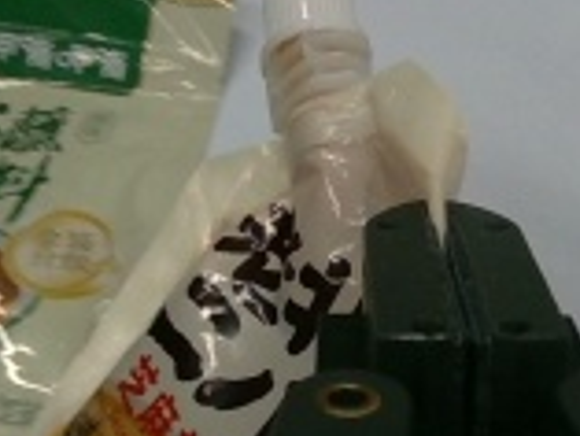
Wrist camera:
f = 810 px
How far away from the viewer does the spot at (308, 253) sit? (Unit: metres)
About 0.151 metres.
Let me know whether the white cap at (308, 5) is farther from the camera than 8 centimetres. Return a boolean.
True
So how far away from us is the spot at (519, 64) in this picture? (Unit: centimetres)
About 27.3 centimetres.
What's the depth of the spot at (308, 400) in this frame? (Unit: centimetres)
About 7.3 centimetres.
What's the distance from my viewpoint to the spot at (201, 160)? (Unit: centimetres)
About 25.1 centimetres.
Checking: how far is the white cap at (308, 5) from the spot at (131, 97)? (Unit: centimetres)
About 11.3 centimetres.
